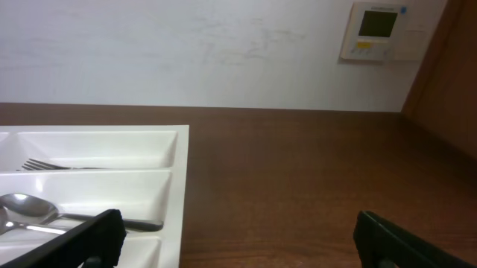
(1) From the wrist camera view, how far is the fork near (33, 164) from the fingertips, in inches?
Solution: 16.1
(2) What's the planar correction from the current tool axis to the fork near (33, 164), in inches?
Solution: 12.2 to the left / 4.9 down
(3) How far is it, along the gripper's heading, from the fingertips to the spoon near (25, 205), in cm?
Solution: 15.2
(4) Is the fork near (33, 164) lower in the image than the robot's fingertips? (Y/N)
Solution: N
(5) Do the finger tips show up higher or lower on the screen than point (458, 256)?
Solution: higher
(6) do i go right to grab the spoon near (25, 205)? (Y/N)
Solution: N
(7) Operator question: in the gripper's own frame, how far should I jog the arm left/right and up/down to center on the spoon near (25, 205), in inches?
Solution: 10.0 to the left / 5.0 down
